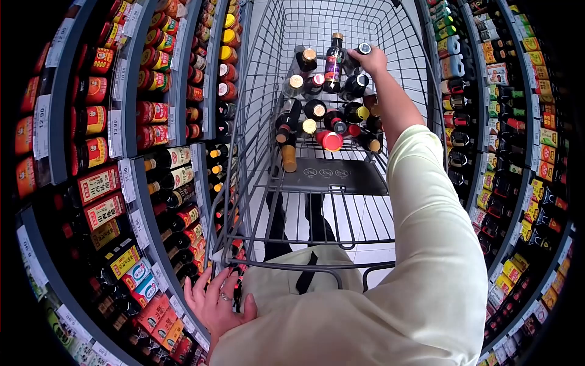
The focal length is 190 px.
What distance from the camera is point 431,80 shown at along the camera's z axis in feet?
2.95

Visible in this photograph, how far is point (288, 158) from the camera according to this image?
475 mm

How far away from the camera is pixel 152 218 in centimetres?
36.5

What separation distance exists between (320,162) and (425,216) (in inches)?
15.35

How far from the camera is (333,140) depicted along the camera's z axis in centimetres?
46.1

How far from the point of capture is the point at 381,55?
1.145 feet

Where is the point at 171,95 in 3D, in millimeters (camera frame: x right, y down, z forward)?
(-389, -263, 438)

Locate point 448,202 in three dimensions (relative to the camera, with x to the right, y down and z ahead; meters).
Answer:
(0.155, 0.023, 0.144)

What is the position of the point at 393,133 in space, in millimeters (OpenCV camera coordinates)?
(149, -73, 257)

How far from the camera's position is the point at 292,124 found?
538 millimetres

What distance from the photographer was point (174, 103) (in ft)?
1.48

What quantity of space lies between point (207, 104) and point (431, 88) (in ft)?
4.43

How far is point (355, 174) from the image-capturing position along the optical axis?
0.47 metres

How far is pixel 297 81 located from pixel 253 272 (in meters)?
0.62

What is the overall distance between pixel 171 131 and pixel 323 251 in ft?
2.06

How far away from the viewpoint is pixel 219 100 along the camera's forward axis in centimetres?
79.4
